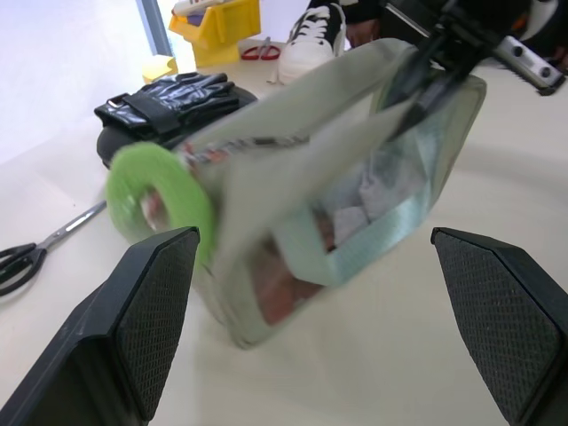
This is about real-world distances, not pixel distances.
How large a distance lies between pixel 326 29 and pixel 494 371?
678 mm

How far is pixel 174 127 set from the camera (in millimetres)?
430

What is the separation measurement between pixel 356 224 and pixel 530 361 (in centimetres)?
19.5

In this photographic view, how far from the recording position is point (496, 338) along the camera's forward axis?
0.07 metres

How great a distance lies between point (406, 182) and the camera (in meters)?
0.26

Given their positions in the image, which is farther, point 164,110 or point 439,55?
point 164,110

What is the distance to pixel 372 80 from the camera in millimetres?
226

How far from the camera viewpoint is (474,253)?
0.269 ft

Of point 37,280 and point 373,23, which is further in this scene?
point 373,23

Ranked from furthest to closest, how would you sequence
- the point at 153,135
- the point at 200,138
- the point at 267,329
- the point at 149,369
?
the point at 153,135 > the point at 267,329 > the point at 200,138 > the point at 149,369

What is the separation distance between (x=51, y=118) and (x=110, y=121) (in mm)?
432

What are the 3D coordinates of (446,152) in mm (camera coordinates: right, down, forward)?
(126, -49, 270)

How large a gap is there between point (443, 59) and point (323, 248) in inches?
5.83

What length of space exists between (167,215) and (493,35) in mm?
225

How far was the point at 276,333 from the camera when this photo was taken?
0.27 m

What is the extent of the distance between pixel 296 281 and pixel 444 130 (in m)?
0.15

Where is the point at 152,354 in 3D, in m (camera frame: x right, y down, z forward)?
(-0.026, 0.027, 0.068)

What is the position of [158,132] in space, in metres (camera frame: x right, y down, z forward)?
(-0.152, -0.100, 0.422)

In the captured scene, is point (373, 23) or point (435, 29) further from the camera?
point (373, 23)

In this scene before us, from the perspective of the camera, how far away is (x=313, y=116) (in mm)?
223

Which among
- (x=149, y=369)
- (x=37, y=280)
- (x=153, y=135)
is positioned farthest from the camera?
(x=153, y=135)

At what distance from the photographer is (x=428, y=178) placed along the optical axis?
0.907 ft

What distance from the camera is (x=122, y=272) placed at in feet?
0.23
